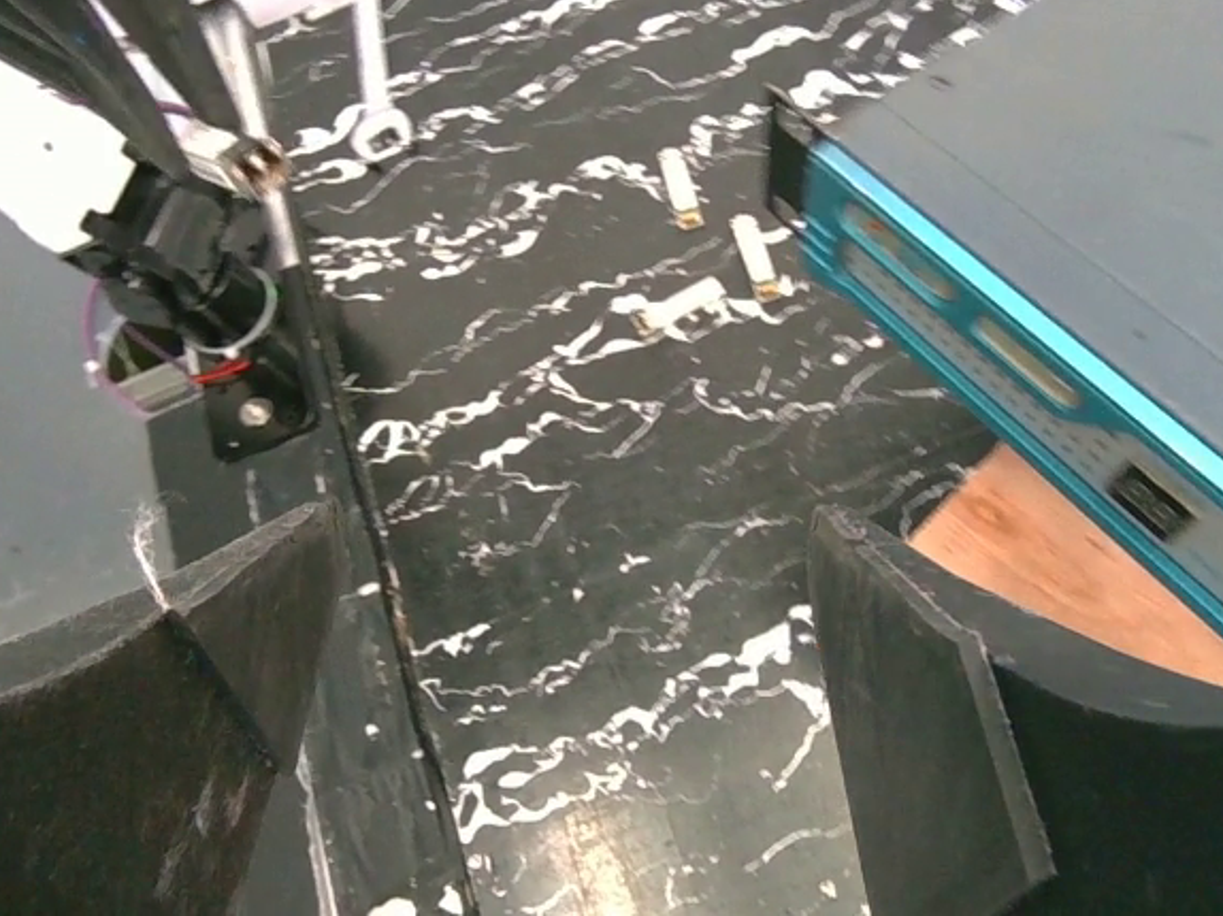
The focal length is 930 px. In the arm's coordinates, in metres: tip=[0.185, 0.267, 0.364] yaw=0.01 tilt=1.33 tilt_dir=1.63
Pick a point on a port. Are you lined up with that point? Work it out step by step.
Port: at (1151, 505)
Where the gripper would land if it went straight down: (732, 751)
Offset right in the picture ≈ 0.104 m
Offset up in the picture ≈ 0.010 m
Picture right, in the arm's axes = (cos(yaw), sin(yaw)) = (cos(0.01), sin(0.01)) = (1.000, 0.010)
Picture up, in the arm's axes = (-sin(yaw), cos(yaw)) = (-0.010, 1.000)
Move = offset right × picture right + offset up × picture up = 0.104 × (1.000, 0.010) + 0.010 × (-0.010, 1.000) = (0.104, 0.011) m
Target = tip + move = (0.185, 0.267) + (0.104, 0.011) = (0.289, 0.278) m
Length of the move = √(0.104² + 0.011²) = 0.105 m
Lined up (within 0.02 m)? 0.105 ≥ 0.02, so no
